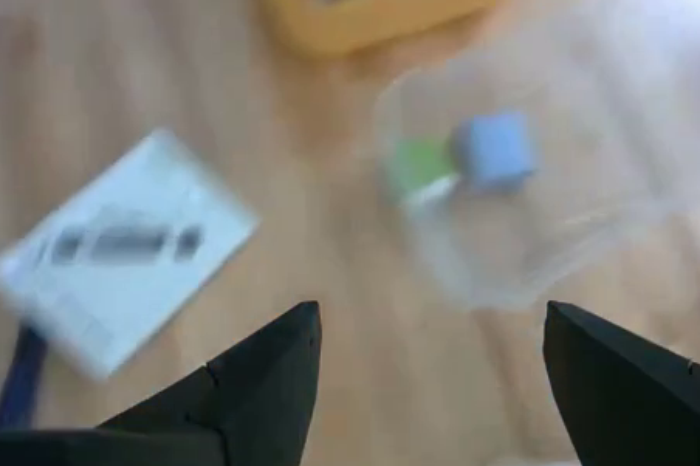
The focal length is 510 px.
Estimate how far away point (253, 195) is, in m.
0.322
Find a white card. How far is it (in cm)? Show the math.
Pixel: (115, 259)
Edge pixels: (41, 330), (204, 167)
Apparent size = √((204 − 41)² + (330 − 167)²) = 231 px
Real size ≈ 12.3 cm
Depth = focal length × real size ÷ apparent size = 510 × 12.3 ÷ 231 = 27.2 cm
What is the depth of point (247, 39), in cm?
34.9
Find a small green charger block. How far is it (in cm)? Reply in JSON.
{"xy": [422, 174], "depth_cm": 30.6}
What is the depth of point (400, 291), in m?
0.322
